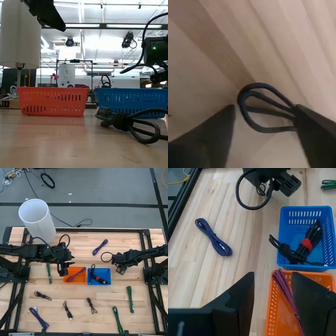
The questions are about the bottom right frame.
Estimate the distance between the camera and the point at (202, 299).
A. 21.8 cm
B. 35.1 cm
B. 35.1 cm

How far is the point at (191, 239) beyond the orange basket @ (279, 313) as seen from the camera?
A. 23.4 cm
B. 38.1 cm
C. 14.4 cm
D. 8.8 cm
C. 14.4 cm

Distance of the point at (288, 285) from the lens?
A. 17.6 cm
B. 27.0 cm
B. 27.0 cm

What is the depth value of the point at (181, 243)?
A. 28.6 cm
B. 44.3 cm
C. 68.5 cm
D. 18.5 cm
B. 44.3 cm

